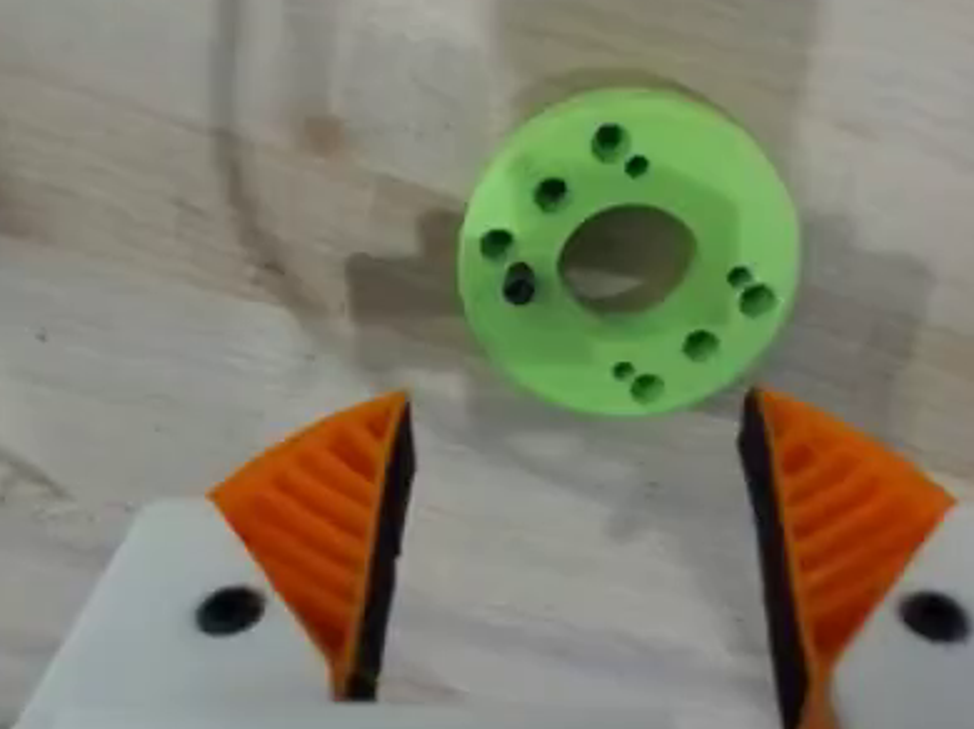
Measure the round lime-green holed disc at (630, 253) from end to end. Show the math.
True span ≈ 8.7 cm
Opposite edges: (460, 253), (797, 253)
Span in pixels = 797 − 460 = 337 px
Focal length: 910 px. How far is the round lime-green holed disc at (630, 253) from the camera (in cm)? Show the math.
Depth = focal length × true span ÷ span in pixels = 910 × 8.7 ÷ 337 = 23.5 cm
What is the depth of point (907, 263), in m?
0.257
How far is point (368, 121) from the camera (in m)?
0.238
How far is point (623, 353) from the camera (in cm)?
24.8
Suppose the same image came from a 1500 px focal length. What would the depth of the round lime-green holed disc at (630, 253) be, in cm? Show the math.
Depth = focal length × true span ÷ span in pixels = 1500 × 8.7 ÷ 337 = 38.7 cm
